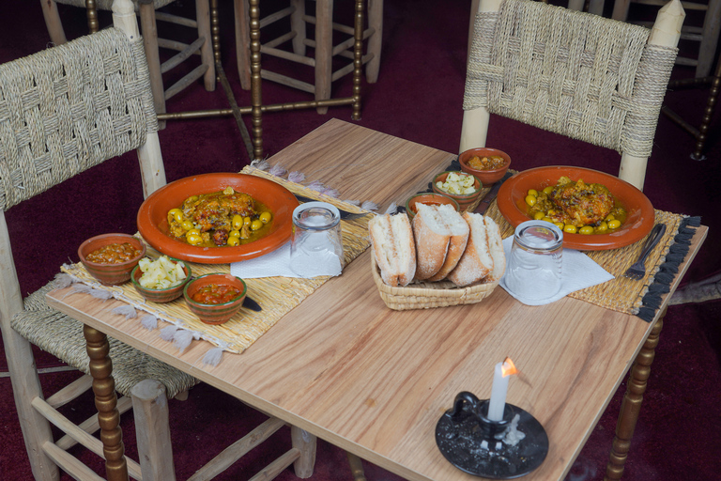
Measured end to end, the metal candle holder at pixel (490, 439) is approximately 0.15 m.
Measured from the camera, the straw mat at pixel (257, 288) is 1.82 m away.
The depth at the metal candle holder at pixel (490, 439) is 1.54 m.
As the crow flies, the woven basket at pixel (429, 293) to the tagine dish at pixel (218, 218) is 0.39 m.
The longest visible dimension of the straw mat at pixel (257, 288) is 0.45 m.
At full length, the tagine dish at pixel (218, 218) measures close to 0.26 m.
The camera is separated from the woven basket at pixel (429, 293) by 1.76 m.
Between the metal candle holder at pixel (490, 439) and the white napkin at pixel (569, 274), the distance is 0.42 m.
